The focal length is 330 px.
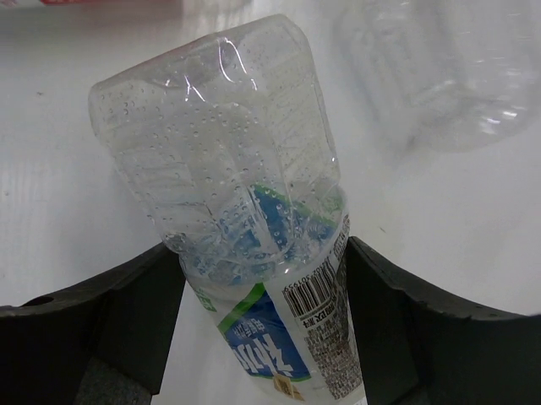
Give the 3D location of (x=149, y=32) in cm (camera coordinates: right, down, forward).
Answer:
(-6.0, -7.9, 15.4)

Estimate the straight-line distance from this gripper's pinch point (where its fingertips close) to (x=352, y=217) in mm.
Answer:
85

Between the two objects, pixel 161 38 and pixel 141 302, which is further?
pixel 161 38

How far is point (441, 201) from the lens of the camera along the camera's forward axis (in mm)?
228

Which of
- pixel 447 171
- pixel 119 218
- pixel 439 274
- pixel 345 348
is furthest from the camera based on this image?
pixel 439 274

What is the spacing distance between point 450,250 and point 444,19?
0.155 m

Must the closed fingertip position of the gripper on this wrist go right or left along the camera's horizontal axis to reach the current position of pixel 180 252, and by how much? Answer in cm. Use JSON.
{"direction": "left", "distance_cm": 2.9}

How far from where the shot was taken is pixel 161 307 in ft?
0.374

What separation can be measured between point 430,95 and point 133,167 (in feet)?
0.570

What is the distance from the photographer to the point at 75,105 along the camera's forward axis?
0.157 metres

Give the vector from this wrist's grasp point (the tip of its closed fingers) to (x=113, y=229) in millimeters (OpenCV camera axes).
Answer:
(-84, -3, 31)

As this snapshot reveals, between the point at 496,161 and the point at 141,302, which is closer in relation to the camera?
the point at 141,302

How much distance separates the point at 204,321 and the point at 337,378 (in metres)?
0.114

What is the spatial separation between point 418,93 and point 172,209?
16.1cm

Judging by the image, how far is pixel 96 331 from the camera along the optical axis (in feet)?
0.243

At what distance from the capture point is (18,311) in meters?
0.063

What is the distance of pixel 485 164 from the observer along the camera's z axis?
0.226 meters

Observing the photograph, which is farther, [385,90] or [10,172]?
[385,90]

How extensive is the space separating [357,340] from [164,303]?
2.81 inches

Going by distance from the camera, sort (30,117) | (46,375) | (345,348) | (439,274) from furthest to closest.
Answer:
(439,274) > (30,117) > (345,348) > (46,375)

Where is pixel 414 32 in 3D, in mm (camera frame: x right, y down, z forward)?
(76, -94, 184)

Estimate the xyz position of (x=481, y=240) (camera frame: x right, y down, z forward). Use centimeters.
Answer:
(15.4, 3.0, 24.9)

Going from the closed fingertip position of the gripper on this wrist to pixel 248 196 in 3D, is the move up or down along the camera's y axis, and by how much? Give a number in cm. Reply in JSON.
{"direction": "up", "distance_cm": 2.0}

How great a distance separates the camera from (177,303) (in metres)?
0.132

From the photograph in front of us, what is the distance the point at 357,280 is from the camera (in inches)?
4.76

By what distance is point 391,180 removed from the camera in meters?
0.212

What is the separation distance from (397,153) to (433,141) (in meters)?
0.026
